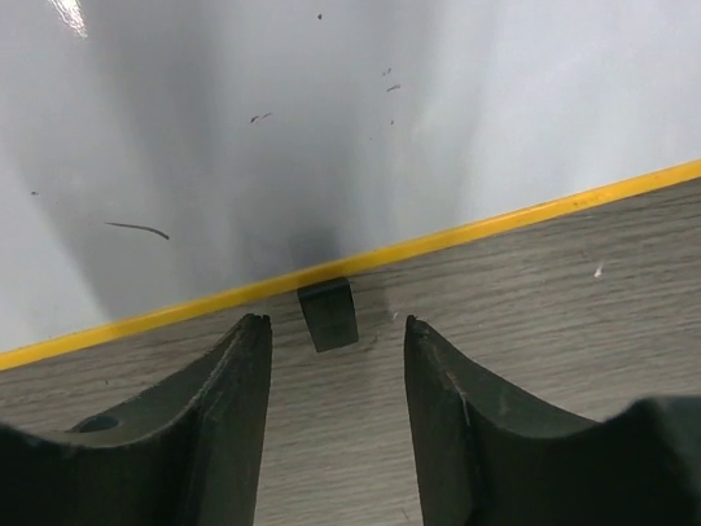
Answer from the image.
what depth is the spot at pixel (394, 150) at
[cm]
about 11.2cm
ok so the spot at pixel (597, 373) and the spot at pixel (250, 219), which one is further away from the camera in this shot
the spot at pixel (597, 373)
distance from the spot at pixel (622, 110) to the spot at pixel (394, 150), in cm?
about 5.3cm
